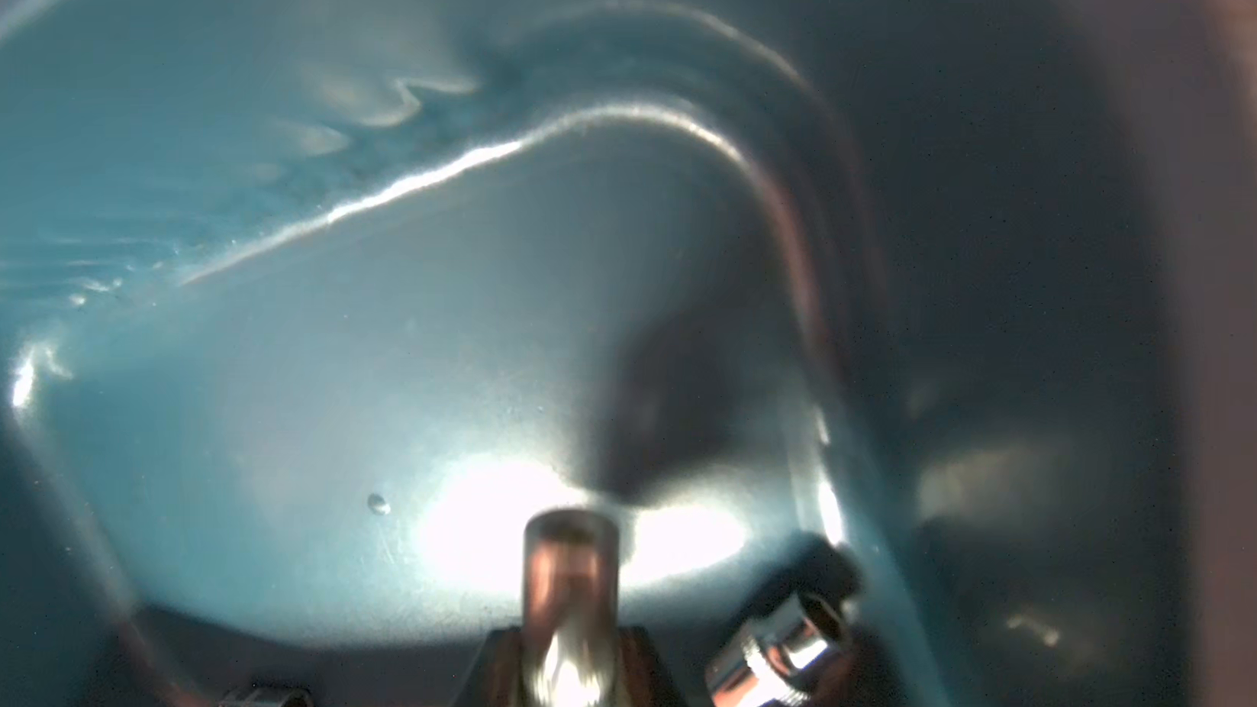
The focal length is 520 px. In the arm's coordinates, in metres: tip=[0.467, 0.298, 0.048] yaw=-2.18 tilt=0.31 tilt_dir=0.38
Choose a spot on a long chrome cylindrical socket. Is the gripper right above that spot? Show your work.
Long chrome cylindrical socket: pixel (572, 539)
Where the gripper would land: (562, 659)
Gap right in the picture ≈ 0.002 m
Gap up in the picture ≈ 0.027 m
Picture right, in the arm's axes = (cos(yaw), sin(yaw)) = (cos(-2.18), sin(-2.18)) = (-0.572, -0.820)
Picture up, in the arm's axes = (-sin(yaw), cos(yaw)) = (0.820, -0.572)
Move = gap right · picture right + gap up · picture up = 0.002 · (-0.572, -0.820) + 0.027 · (0.820, -0.572) = (0.021, -0.017) m
New position = tip + move = (0.467, 0.298) + (0.021, -0.017) = (0.488, 0.281) m
Distance to move = √(0.021² + (-0.017)²) = 0.027 m
Lined up (within 0.02 m)? 0.027 ≥ 0.02, so no
